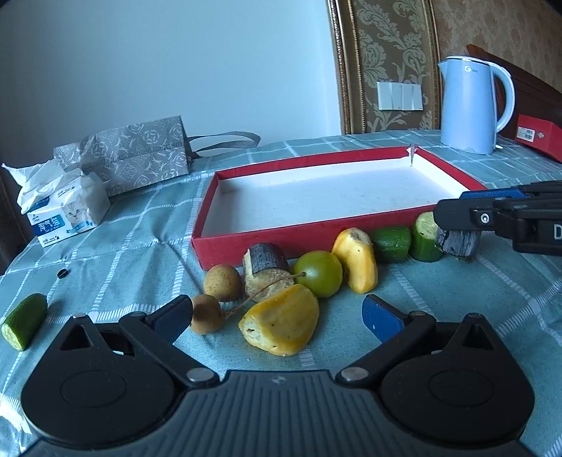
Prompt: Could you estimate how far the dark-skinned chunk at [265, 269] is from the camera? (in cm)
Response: 17.2 cm.

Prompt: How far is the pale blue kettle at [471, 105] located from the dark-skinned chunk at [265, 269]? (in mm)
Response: 605 mm.

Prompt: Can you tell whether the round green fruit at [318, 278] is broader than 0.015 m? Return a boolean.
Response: True

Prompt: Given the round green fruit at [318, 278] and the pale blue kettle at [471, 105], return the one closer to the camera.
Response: The round green fruit.

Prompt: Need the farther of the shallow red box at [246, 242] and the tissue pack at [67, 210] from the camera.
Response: The tissue pack.

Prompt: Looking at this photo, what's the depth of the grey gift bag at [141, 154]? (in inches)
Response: 17.3 in.

